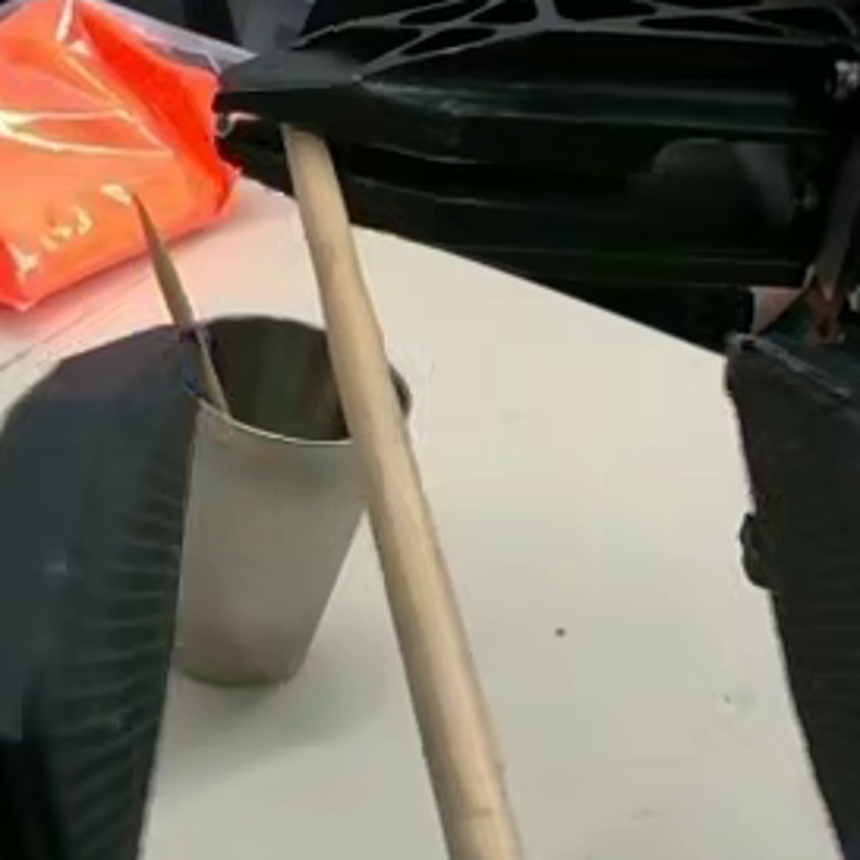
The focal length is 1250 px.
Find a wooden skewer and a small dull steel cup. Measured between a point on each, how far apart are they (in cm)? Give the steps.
Wooden skewer: pixel (155, 247), depth ≈ 31.0 cm
Small dull steel cup: pixel (275, 474), depth ≈ 29.5 cm
Gap across the image ≈ 6.3 cm
Depth gap = 31.0 - 29.5 = 1.5 cm
Total distance = sqrt(gap across the image^2 + depth gap^2) = sqrt(6.3^2 + 1.5^2) = 6.5 cm
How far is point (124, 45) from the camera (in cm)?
61.7
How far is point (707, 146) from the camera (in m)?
0.149
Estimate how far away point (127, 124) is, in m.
0.587
